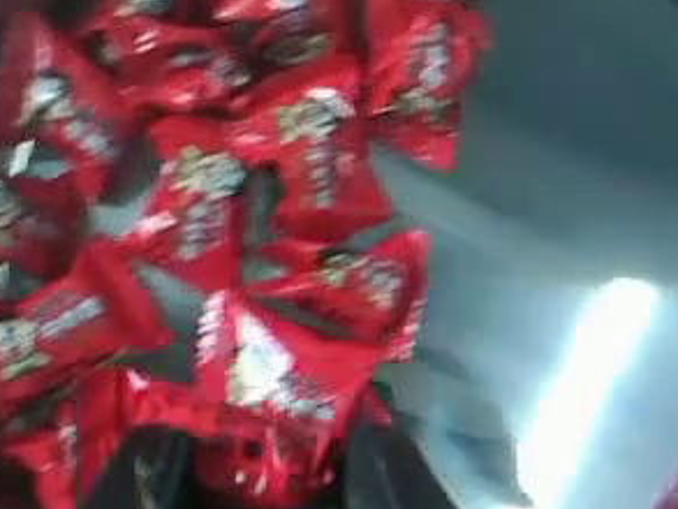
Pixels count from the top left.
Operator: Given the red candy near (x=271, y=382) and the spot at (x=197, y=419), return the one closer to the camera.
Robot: spot at (x=197, y=419)
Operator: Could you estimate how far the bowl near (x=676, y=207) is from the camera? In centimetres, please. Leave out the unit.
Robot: 25.9
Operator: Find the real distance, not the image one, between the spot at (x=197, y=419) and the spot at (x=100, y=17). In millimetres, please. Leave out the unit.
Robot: 150
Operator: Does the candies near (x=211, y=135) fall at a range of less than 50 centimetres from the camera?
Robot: yes
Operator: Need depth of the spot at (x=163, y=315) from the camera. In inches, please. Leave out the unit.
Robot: 10.0
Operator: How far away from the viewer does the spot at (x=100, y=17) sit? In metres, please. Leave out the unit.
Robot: 0.242
